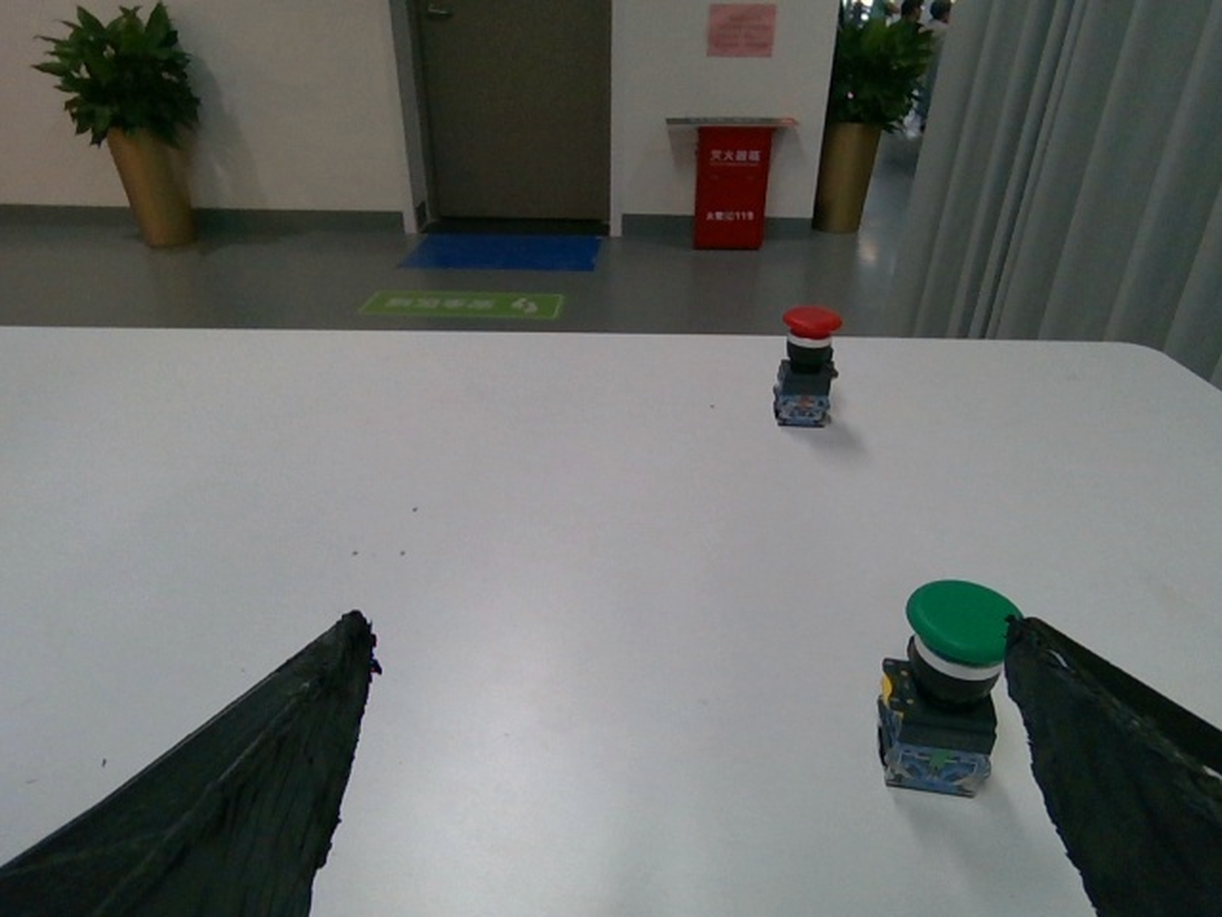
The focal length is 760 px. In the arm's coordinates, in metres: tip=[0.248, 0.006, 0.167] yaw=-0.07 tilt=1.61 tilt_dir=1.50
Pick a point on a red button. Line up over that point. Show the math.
Red button: at (812, 323)
Spot straight below the gripper: below the picture
Offset right in the picture: about 0.118 m
Offset up in the picture: about 0.396 m
Picture right, in the arm's axes = (cos(yaw), sin(yaw)) = (cos(-0.07), sin(-0.07)) = (0.998, -0.070)
Picture up, in the arm's axes = (-sin(yaw), cos(yaw)) = (0.070, 0.998)
Move = offset right * picture right + offset up * picture up = 0.118 * (0.998, -0.070) + 0.396 * (0.070, 0.998) = (0.145, 0.387) m
Target = tip + move = (0.248, 0.006) + (0.145, 0.387) = (0.393, 0.393) m
Distance to move = sqrt(0.145^2 + 0.387^2) = 0.413 m
Lined up to begin with (within 0.02 m)? 0.413 >= 0.02, so no
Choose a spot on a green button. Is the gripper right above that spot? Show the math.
Green button: at (957, 616)
Spot straight below the gripper: below the picture
Offset right in the picture: about 0.099 m
Offset up in the picture: about 0.112 m
Picture right, in the arm's axes = (cos(yaw), sin(yaw)) = (cos(-0.07), sin(-0.07)) = (0.998, -0.070)
Picture up, in the arm's axes = (-sin(yaw), cos(yaw)) = (0.070, 0.998)
Move = offset right * picture right + offset up * picture up = 0.099 * (0.998, -0.070) + 0.112 * (0.070, 0.998) = (0.107, 0.105) m
Target = tip + move = (0.248, 0.006) + (0.107, 0.105) = (0.355, 0.111) m
Distance to move = sqrt(0.107^2 + 0.105^2) = 0.150 m
Lined up (within 0.02 m)? 0.150 >= 0.02, so no
